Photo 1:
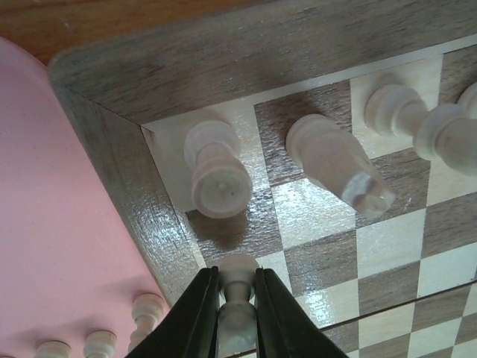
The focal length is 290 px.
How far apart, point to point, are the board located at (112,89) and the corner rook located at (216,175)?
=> 41 millimetres.
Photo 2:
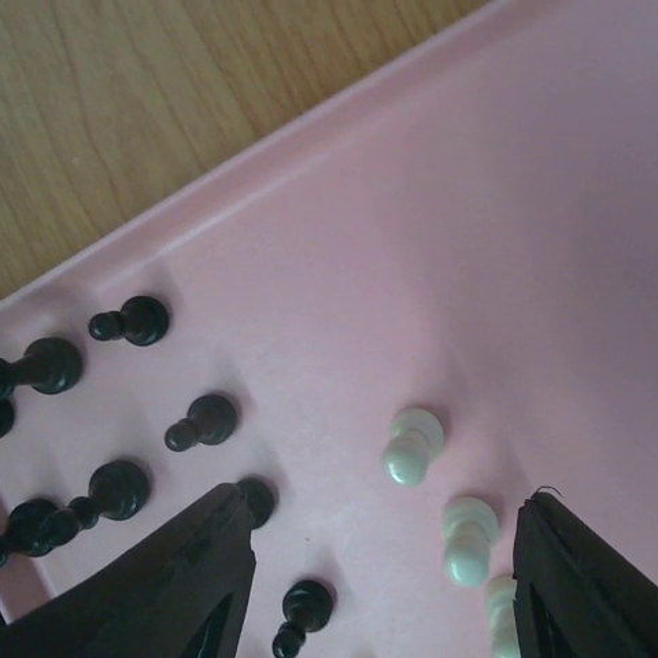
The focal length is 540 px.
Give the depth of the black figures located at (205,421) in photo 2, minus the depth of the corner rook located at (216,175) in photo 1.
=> 97 millimetres.
